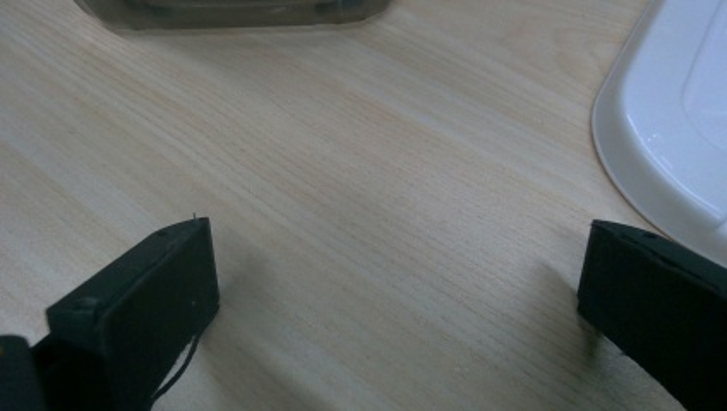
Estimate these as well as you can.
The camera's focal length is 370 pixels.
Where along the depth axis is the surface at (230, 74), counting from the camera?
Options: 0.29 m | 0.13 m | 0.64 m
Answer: 0.13 m
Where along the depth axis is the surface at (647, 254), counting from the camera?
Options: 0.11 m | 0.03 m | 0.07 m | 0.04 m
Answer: 0.07 m
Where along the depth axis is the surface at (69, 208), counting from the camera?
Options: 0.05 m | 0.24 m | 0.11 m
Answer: 0.11 m
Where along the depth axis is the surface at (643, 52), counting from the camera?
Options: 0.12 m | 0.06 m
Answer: 0.12 m
